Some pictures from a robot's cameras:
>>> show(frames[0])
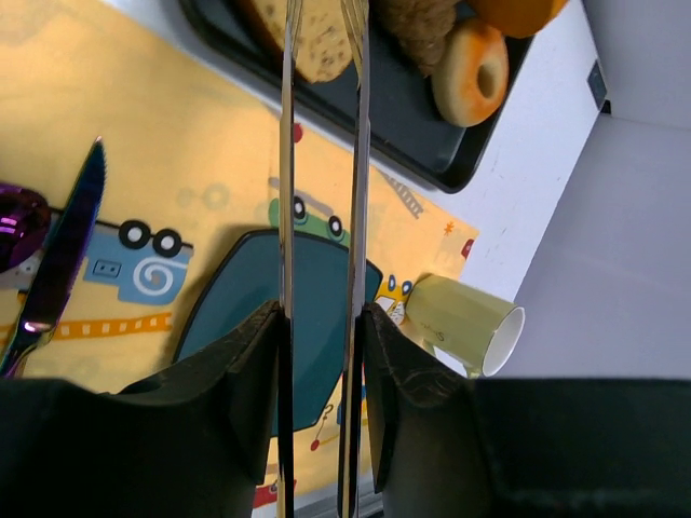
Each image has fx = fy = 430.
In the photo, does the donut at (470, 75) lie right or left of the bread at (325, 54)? right
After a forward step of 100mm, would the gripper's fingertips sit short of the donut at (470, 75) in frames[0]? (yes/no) yes
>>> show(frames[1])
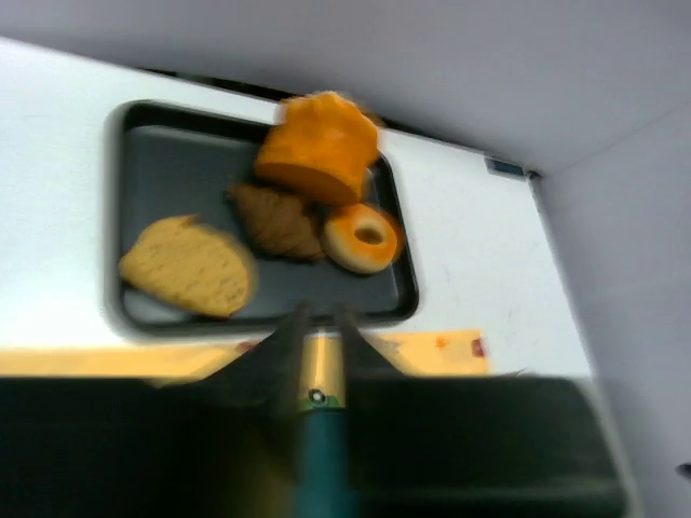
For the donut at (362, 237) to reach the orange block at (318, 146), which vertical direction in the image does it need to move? up
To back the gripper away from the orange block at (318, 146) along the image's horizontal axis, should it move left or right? right
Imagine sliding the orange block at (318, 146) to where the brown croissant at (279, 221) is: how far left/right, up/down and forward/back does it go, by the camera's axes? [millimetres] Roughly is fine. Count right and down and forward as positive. -41, 71, 20
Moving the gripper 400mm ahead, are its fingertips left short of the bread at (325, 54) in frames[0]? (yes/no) no
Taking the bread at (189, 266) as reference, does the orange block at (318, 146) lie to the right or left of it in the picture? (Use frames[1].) right
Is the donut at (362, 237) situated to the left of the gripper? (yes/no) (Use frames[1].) no
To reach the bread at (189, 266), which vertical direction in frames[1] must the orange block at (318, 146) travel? down
